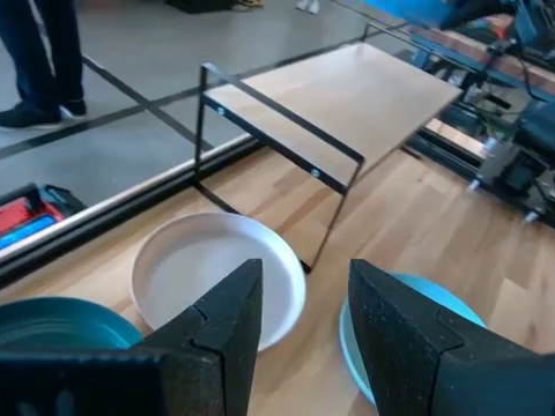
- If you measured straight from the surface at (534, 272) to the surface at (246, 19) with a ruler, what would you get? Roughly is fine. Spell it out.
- Three thousand eight hundred fifty-four millimetres
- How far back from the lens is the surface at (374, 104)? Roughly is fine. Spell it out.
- Five hundred one millimetres
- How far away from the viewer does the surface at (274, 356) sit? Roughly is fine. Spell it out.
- Three hundred seventy-two millimetres
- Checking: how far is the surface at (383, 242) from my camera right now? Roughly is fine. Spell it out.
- Five hundred twenty-nine millimetres
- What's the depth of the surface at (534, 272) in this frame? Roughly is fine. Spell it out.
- Five hundred fifty-seven millimetres
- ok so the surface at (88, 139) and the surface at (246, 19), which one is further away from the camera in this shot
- The surface at (246, 19)
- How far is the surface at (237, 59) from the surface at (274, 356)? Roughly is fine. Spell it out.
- Three thousand three millimetres
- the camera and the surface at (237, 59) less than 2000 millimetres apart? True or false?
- False
